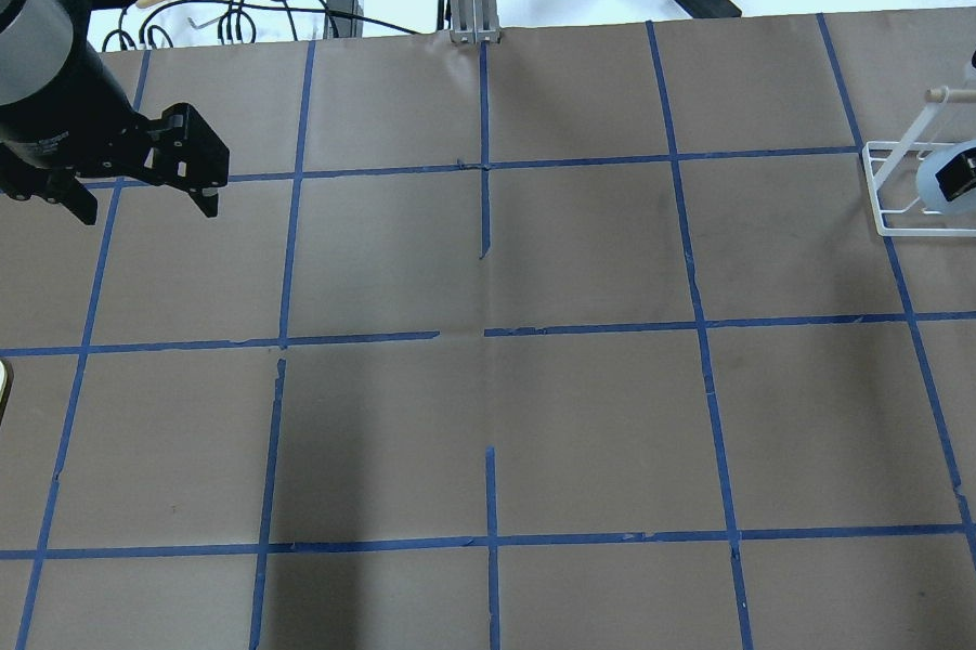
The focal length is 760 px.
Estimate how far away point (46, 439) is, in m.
0.862
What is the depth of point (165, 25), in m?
1.215
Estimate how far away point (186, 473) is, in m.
0.834
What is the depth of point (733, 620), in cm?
74.2
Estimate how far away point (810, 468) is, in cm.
79.9
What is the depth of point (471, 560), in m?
0.777
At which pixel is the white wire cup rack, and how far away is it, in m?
(939, 98), 0.778 m
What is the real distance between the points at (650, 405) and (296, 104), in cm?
62.8
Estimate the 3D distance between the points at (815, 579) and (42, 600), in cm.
78.8
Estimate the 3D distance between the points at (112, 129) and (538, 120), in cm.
66.1
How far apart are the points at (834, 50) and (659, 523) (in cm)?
70.5
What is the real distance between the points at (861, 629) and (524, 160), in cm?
65.1
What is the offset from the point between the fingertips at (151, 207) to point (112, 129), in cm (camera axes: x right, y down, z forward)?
2.8, -2.4, -12.0
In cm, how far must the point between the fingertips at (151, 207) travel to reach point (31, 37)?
20.1
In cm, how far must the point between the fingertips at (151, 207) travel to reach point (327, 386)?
34.7
